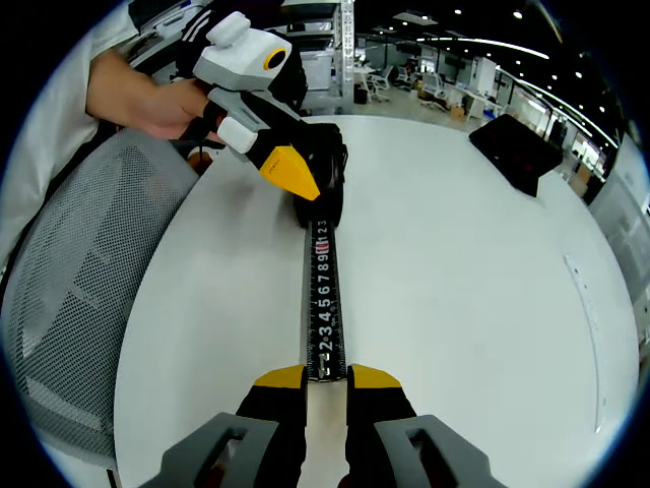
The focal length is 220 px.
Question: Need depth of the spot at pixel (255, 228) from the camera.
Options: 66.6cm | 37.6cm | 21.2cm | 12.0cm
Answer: 21.2cm

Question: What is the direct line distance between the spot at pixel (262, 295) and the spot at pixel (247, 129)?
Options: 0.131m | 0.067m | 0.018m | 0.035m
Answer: 0.131m

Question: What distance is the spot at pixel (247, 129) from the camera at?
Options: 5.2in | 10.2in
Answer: 5.2in

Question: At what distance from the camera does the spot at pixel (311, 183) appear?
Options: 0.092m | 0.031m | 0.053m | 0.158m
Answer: 0.158m

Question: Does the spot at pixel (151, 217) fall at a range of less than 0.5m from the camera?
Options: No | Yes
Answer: Yes

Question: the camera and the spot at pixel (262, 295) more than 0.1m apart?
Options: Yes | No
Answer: Yes

